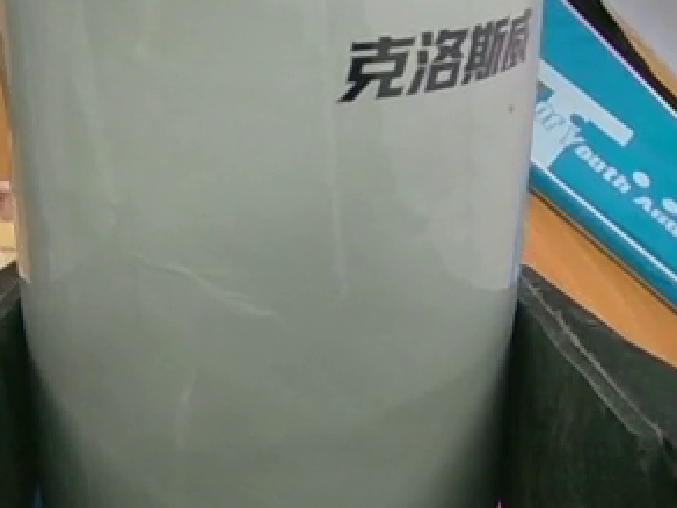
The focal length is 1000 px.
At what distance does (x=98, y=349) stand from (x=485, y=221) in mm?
42

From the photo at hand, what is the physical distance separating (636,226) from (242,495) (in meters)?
0.532

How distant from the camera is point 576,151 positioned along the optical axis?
62.0cm

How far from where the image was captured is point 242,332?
95mm

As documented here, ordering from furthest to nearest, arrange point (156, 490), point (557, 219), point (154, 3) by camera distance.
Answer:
point (557, 219) > point (156, 490) > point (154, 3)

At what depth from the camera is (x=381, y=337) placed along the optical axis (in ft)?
0.325

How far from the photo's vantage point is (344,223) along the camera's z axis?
9.2 centimetres

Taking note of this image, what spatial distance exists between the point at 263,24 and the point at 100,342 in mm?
37

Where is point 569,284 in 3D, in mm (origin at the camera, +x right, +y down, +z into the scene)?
(128, 16, 571)

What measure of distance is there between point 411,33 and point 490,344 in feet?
0.131

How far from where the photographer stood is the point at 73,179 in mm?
94

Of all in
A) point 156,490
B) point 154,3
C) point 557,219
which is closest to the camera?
point 154,3

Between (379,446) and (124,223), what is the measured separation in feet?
0.115

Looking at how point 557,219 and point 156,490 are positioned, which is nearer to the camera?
point 156,490

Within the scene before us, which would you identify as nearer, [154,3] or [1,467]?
[154,3]

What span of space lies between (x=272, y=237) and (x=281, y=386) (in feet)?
0.052

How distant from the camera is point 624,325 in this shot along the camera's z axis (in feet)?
1.877

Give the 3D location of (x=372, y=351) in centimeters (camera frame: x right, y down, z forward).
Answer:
(0.3, 0.9, 9.9)

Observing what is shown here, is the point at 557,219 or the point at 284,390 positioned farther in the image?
the point at 557,219

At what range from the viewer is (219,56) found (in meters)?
0.084

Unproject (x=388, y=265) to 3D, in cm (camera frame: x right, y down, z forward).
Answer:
(0.5, 0.1, 9.6)

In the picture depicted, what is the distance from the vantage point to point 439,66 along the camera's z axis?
0.091m

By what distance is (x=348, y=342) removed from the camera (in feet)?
0.321
